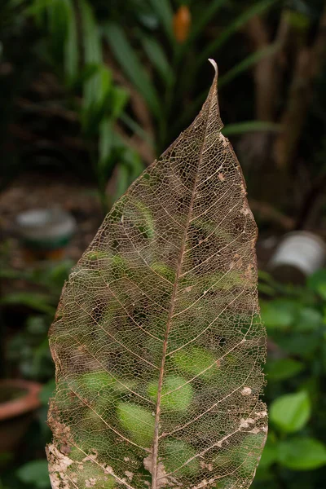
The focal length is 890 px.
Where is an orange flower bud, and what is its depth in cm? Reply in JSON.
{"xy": [182, 24], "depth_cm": 216.3}
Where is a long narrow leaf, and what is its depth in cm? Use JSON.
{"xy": [131, 64], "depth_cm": 219.6}
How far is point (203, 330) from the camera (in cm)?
96.3
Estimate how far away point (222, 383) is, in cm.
97.0
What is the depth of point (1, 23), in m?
2.061
